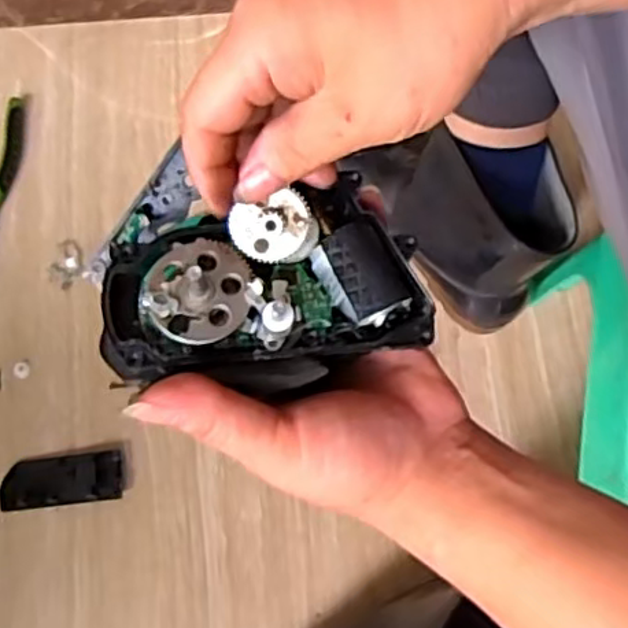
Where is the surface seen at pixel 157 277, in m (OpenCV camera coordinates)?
(-0.060, -0.014, 0.307)

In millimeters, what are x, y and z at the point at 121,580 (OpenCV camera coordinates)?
(-152, 210, 636)

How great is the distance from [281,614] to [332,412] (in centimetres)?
38.6

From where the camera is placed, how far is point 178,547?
64.4 cm

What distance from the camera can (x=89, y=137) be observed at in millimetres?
743

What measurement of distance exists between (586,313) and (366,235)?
17.39 inches

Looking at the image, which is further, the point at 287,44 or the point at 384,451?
the point at 384,451

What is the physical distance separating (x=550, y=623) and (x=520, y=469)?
0.056m

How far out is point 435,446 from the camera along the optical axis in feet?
1.005

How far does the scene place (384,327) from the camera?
12.65 inches

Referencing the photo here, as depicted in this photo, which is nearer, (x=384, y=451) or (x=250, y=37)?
(x=250, y=37)

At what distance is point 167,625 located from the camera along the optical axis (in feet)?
2.070

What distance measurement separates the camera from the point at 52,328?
69.0cm

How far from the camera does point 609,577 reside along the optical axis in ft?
0.889

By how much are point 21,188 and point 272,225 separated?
49.4cm

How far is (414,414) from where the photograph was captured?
31.0cm

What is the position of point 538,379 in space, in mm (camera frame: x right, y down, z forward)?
(194, 56, 692)

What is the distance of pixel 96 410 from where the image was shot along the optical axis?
0.669 metres

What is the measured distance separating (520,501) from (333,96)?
16.1cm

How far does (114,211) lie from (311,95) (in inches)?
19.68
